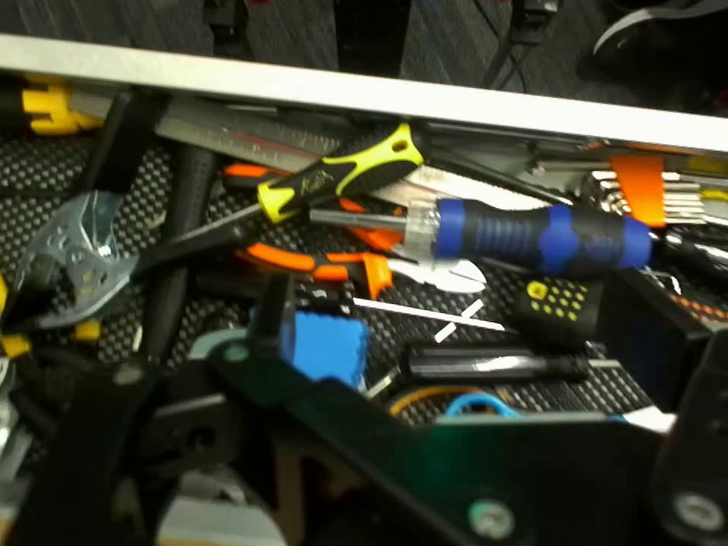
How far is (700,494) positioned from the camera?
6.7 cm

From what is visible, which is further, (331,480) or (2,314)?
(2,314)

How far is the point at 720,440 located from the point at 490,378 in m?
0.24

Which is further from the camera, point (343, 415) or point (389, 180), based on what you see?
point (389, 180)

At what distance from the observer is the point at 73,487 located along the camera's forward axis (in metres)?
0.07

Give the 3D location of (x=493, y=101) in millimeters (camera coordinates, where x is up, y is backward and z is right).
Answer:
(89, -289, 67)

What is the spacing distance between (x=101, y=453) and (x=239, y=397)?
0.02 meters

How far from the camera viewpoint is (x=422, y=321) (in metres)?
0.32

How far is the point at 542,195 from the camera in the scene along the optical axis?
30.7 centimetres

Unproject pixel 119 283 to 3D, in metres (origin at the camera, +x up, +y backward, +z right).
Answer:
(-0.005, -0.266, -0.117)

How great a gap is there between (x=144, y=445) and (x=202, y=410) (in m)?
0.01

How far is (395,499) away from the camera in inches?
2.72

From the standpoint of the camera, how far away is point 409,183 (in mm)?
304

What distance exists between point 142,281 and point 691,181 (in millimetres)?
308

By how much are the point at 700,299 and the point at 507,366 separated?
0.14 metres

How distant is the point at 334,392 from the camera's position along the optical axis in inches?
3.50

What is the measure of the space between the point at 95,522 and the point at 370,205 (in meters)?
0.25

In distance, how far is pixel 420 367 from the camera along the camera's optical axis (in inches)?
12.14

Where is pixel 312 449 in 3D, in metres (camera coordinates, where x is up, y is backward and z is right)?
(-0.026, -0.082, -0.008)

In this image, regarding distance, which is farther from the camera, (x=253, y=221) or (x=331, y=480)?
(x=253, y=221)

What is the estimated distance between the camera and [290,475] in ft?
0.29
